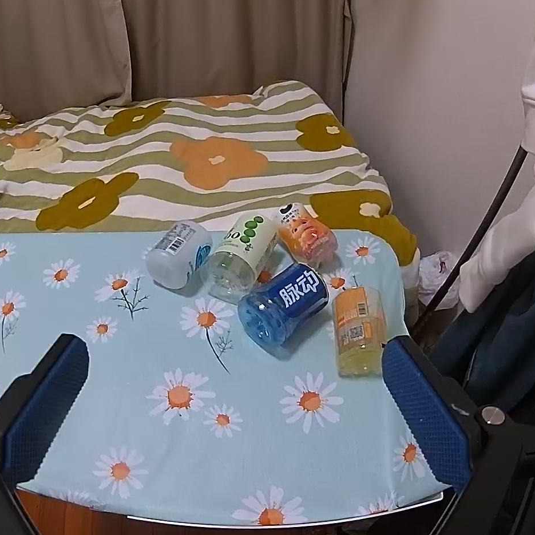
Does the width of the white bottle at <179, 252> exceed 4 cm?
Yes
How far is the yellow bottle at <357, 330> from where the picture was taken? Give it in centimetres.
32.6 cm
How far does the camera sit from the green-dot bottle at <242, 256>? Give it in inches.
15.9 in
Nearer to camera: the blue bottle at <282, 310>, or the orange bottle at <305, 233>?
The blue bottle
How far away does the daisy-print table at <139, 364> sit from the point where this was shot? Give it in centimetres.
36.4 cm
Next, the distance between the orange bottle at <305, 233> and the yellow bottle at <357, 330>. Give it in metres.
0.151 m
